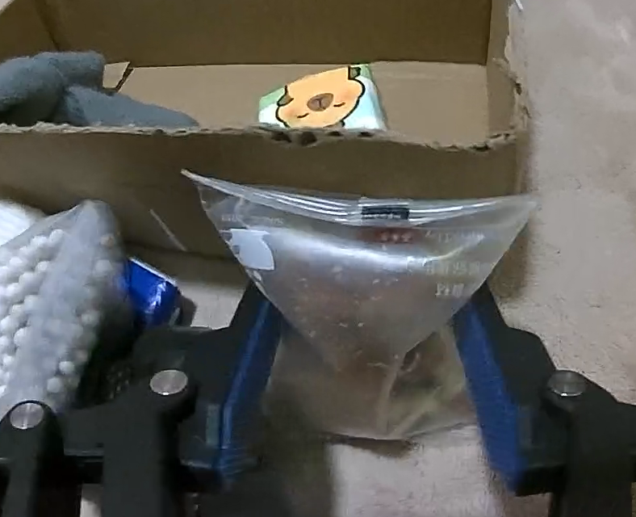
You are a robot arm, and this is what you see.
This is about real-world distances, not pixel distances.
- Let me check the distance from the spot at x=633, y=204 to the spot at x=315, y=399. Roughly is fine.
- ~5 inches
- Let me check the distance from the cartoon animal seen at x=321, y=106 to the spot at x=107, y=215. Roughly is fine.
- ~3 inches
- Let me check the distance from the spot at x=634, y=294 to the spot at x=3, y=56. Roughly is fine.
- ~12 inches
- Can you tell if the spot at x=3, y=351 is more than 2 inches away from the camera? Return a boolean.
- true
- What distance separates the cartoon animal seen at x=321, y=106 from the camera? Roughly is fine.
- ~7 inches
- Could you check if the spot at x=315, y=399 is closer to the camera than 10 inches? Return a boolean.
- true
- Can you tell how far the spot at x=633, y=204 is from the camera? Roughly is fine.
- ~6 inches
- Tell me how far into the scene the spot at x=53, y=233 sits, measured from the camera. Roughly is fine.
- ~6 inches
